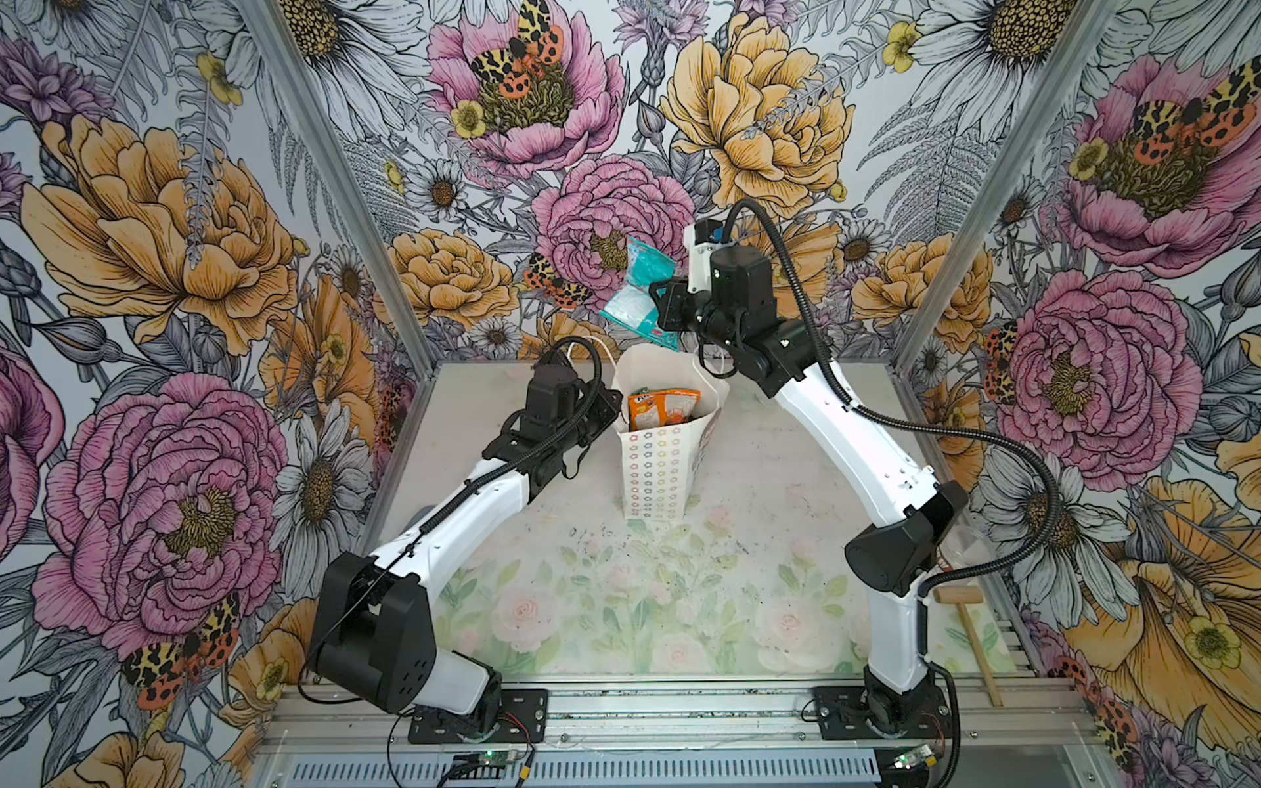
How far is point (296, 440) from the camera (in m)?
0.812
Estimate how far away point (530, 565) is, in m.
0.910
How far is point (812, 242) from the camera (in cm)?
102.5
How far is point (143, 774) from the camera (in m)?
0.566
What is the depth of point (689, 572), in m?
0.904
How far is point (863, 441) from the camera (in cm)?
51.5
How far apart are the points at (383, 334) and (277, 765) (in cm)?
77.4
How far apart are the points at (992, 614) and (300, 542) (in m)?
1.181
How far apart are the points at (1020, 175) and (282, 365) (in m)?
1.283
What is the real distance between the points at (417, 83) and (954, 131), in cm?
91.2
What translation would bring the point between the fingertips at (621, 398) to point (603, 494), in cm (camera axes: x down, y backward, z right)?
18.8, -16.1, -4.3
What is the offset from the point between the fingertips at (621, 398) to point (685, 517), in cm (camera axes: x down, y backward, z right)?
22.8, -12.7, 11.9
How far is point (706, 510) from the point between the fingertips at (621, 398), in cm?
30.3
